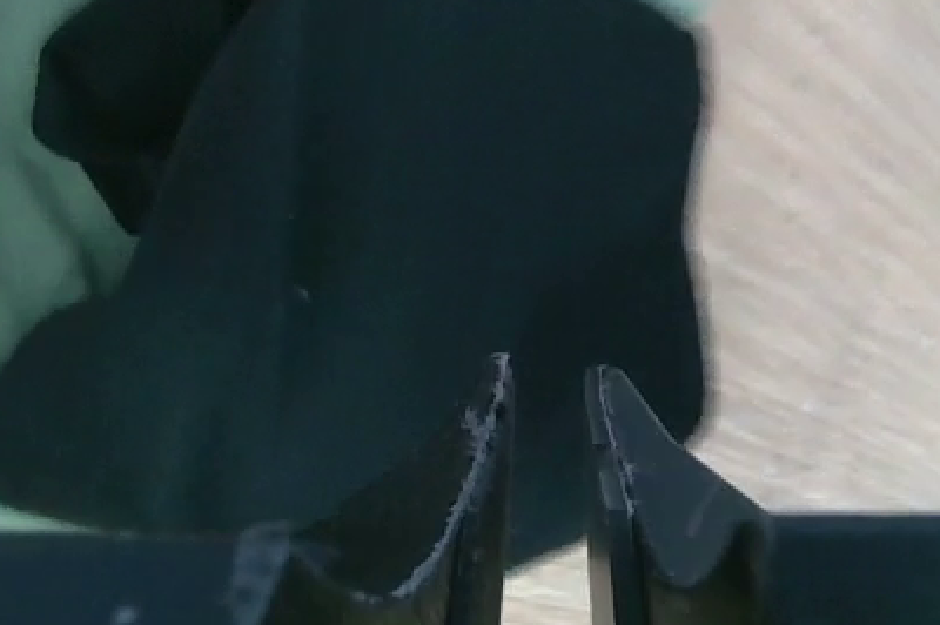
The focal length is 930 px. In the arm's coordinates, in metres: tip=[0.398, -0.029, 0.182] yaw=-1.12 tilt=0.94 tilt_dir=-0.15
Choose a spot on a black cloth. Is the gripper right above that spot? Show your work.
Black cloth: pixel (391, 139)
Where the gripper would land: (224, 258)
Offset right in the picture ~ 0.035 m
Offset up in the picture ~ 0.035 m
Picture right, in the arm's axes = (cos(yaw), sin(yaw)) = (cos(-1.12), sin(-1.12)) = (0.436, -0.900)
Picture up, in the arm's axes = (-sin(yaw), cos(yaw)) = (0.900, 0.436)
Move = offset right * picture right + offset up * picture up = 0.035 * (0.436, -0.900) + 0.035 * (0.900, 0.436) = (0.047, -0.016) m
Target = tip + move = (0.398, -0.029) + (0.047, -0.016) = (0.445, -0.045) m
Length of the move = sqrt(0.047**2 + (-0.016)**2) = 0.050 m
Lined up (within 0.02 m)? 0.050 >= 0.02, so no
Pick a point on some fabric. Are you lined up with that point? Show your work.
Fabric: pixel (15, 238)
Where the gripper would land: (224, 258)
Offset right in the picture ~ -0.056 m
Offset up in the picture ~ 0.011 m
Picture right, in the arm's axes = (cos(yaw), sin(yaw)) = (cos(-1.12), sin(-1.12)) = (0.436, -0.900)
Picture up, in the arm's axes = (-sin(yaw), cos(yaw)) = (0.900, 0.436)
Move = offset right * picture right + offset up * picture up = -0.056 * (0.436, -0.900) + 0.011 * (0.900, 0.436) = (-0.015, 0.055) m
Target = tip + move = (0.398, -0.029) + (-0.015, 0.055) = (0.383, 0.026) m
Length of the move = sqrt((-0.015)**2 + 0.055**2) = 0.057 m
Lined up (within 0.02 m)? 0.057 >= 0.02, so no
